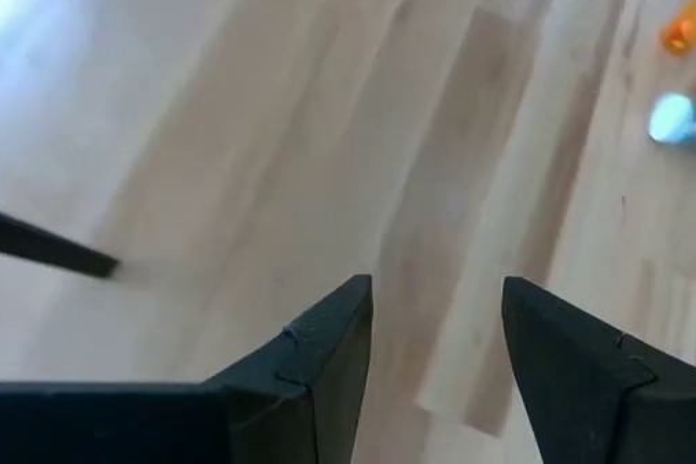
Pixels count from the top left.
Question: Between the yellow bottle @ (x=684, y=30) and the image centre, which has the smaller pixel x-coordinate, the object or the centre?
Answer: the centre

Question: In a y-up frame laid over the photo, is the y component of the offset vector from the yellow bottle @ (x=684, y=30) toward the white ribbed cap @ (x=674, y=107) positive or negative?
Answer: negative

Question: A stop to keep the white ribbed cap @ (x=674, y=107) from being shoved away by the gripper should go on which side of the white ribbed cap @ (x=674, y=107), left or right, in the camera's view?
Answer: right

